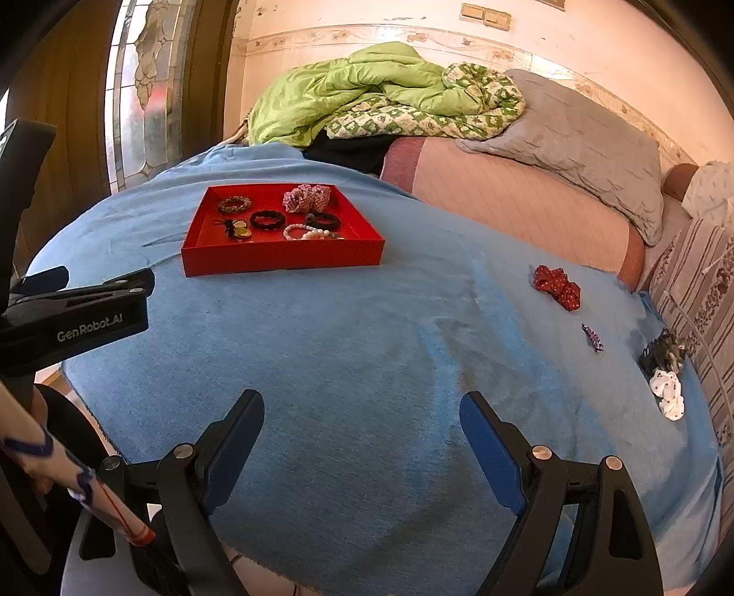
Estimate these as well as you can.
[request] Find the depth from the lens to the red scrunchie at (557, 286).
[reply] 351 millimetres
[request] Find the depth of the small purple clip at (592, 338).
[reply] 300 millimetres
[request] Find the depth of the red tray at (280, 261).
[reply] 299 millimetres
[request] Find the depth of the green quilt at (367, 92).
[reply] 653 millimetres
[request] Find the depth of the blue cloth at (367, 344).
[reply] 239 millimetres
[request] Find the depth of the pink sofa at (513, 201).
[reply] 583 millimetres
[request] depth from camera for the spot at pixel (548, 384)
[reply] 229 millimetres
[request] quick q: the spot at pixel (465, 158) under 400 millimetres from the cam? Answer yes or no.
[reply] No
